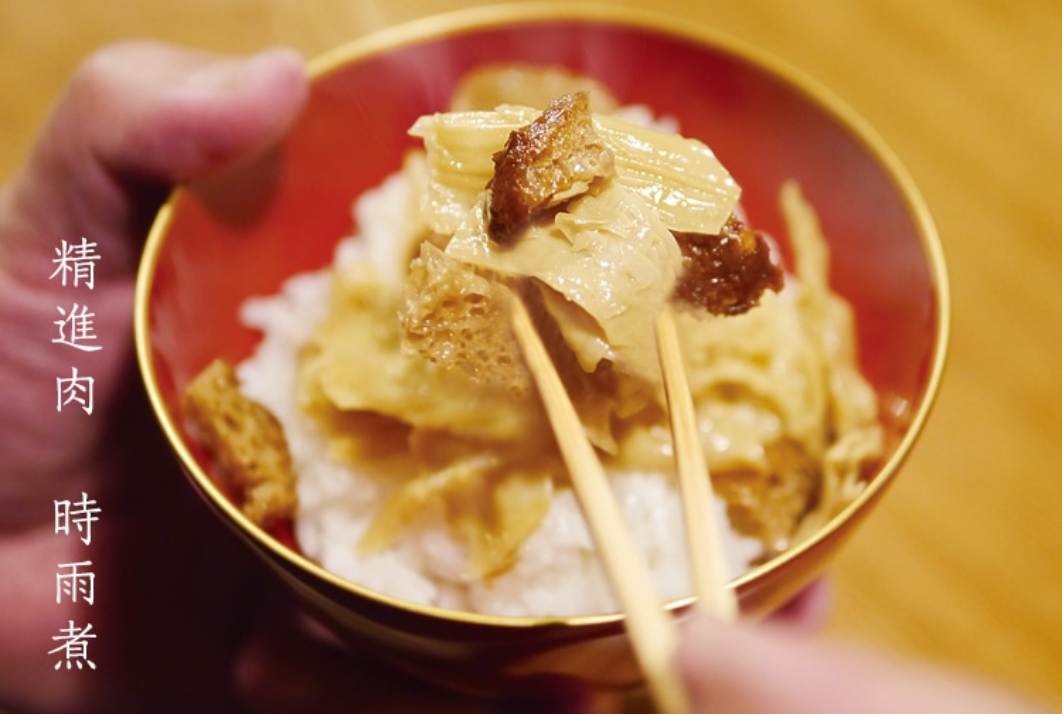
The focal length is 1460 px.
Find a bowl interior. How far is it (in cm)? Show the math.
Position in the image: (636, 65)
Endpoints: (166, 207), (902, 179)
Size in the image = √((902 - 166)² + (207 - 179)²) = 737 px
Physical size ≈ 12.8 cm
Depth = focal length · physical size / size in the image = 1460 · 12.8 / 737 = 25.4 cm
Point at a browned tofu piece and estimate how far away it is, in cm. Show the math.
Position in the image: (242, 444)
Endpoints: (201, 371), (285, 519)
Size in the image = √((285 - 201)² + (519 - 371)²) = 170 px
Physical size ≈ 2.6 cm
Depth = focal length · physical size / size in the image = 1460 · 2.6 / 170 = 22.3 cm
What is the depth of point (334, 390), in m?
0.223
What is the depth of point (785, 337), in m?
0.235
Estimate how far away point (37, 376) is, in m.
0.254
